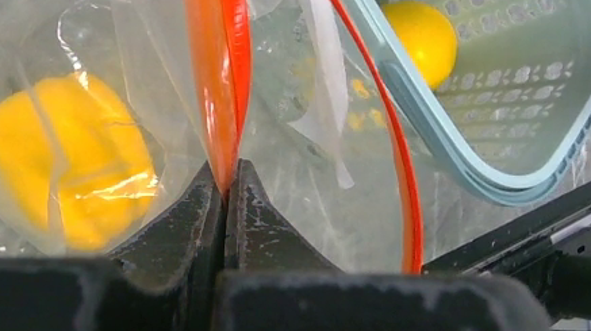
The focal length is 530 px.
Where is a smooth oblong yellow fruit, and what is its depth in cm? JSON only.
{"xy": [425, 33], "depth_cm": 40.9}
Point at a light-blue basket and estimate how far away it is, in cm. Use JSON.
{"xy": [506, 124], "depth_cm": 36.3}
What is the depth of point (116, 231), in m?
0.277
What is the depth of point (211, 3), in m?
0.111
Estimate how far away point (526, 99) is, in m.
0.370
